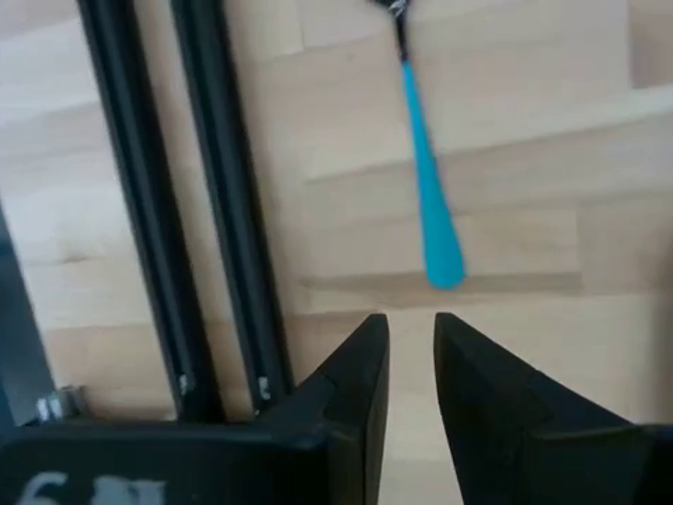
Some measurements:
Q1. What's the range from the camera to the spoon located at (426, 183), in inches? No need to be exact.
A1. approx. 9 in

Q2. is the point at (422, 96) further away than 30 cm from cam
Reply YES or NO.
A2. NO

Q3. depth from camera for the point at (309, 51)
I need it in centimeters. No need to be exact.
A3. approx. 23 cm

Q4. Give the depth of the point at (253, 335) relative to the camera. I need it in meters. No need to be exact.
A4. approx. 0.26 m

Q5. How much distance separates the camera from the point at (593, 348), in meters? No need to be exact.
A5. approx. 0.22 m

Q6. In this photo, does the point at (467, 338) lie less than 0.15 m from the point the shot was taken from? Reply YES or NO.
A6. YES

